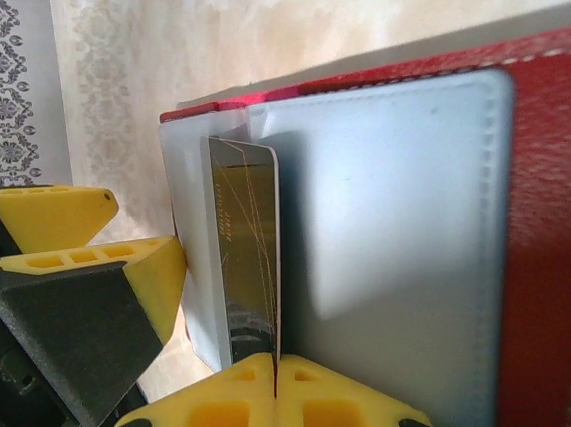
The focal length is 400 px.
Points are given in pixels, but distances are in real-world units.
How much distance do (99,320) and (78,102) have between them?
1.163 feet

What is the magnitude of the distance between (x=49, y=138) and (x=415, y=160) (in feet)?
2.040

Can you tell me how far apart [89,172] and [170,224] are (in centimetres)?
25.2

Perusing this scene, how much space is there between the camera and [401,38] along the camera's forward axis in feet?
0.240

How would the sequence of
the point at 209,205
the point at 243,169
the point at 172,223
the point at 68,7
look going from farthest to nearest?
the point at 68,7
the point at 172,223
the point at 209,205
the point at 243,169

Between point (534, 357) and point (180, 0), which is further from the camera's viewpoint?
point (180, 0)

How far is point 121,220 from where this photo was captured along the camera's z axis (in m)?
0.295

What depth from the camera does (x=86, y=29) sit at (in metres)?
0.320

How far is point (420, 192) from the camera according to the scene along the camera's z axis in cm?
6.5

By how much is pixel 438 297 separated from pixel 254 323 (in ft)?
0.182

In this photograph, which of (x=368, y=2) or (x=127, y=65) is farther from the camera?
(x=127, y=65)

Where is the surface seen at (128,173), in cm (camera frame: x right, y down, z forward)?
(-10.4, -2.6, 26.0)

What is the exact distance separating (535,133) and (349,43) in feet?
0.145

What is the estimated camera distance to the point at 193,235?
14.7cm

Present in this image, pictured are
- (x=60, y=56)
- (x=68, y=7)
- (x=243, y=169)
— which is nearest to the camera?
(x=243, y=169)

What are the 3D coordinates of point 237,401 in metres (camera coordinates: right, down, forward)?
(-0.009, 0.034, 0.069)

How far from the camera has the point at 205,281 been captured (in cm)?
14.3

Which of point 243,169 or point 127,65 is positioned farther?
point 127,65

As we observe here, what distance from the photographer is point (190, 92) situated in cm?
15.7

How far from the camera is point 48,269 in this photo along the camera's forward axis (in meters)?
0.118

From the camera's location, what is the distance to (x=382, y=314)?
74mm

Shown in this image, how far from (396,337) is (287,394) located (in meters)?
0.023

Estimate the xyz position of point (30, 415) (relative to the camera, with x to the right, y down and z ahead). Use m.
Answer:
(-0.082, 0.065, 0.122)
